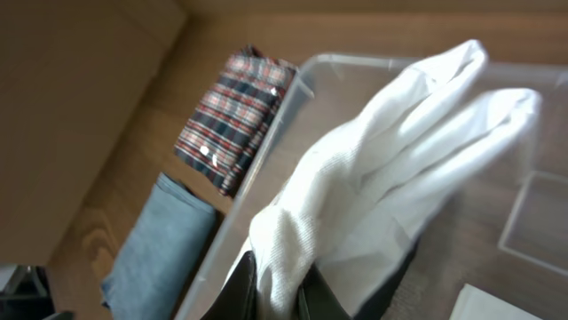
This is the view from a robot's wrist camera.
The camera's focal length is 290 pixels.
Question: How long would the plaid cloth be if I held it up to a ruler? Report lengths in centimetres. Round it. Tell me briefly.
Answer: 20 cm, roughly.

